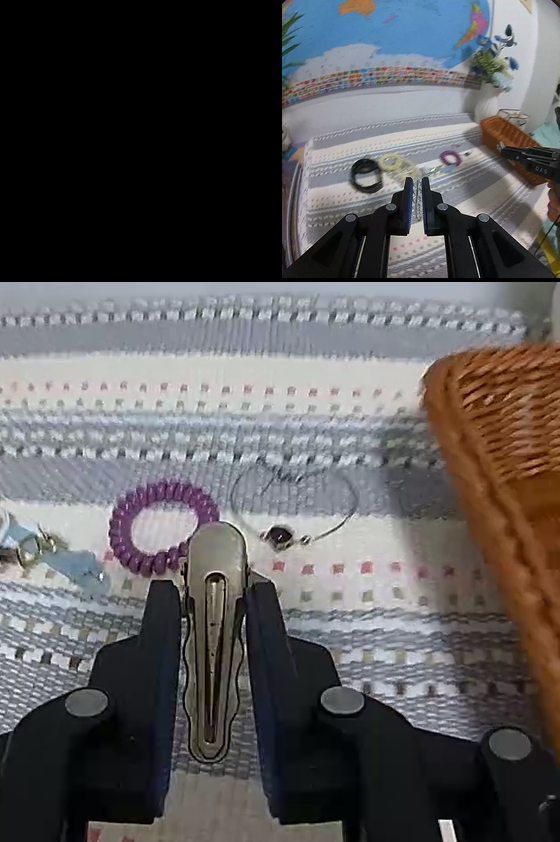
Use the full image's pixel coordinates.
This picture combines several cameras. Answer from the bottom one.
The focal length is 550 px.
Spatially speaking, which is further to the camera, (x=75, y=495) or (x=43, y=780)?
(x=75, y=495)

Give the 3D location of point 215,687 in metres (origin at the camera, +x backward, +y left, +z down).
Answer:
(-0.119, 0.014, 0.028)

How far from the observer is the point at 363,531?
25.1 cm

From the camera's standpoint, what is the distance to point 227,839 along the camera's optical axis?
17.2 cm

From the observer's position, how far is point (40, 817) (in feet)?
0.198

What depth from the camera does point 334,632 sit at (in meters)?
0.221

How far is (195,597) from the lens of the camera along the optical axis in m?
0.125

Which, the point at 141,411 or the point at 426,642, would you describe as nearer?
the point at 426,642

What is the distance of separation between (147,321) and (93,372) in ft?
0.189

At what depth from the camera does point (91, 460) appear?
0.282m

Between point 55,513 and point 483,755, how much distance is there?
0.785 ft

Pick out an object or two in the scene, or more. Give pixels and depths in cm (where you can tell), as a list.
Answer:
- metal hair clip (212, 641): 12.2 cm
- purple coil hair tie (163, 528)
- dark pendant (291, 503): 26.2 cm
- mat (38, 667): 21.0 cm

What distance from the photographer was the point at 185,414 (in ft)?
0.984

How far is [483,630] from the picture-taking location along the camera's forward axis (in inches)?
8.59

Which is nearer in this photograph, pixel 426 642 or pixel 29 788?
pixel 29 788

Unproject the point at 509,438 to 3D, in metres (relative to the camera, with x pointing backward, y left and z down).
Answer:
(-0.241, -0.112, -0.055)

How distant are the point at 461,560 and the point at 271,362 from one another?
0.172m

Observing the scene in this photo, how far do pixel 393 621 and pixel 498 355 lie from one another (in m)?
0.126
